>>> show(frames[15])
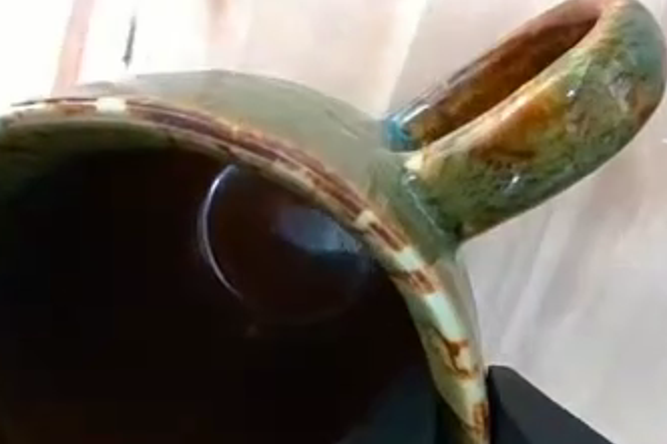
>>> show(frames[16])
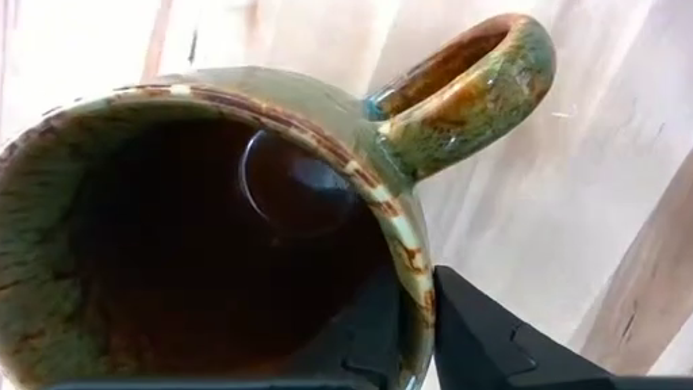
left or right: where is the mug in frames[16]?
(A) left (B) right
A
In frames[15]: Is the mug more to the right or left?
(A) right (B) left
B
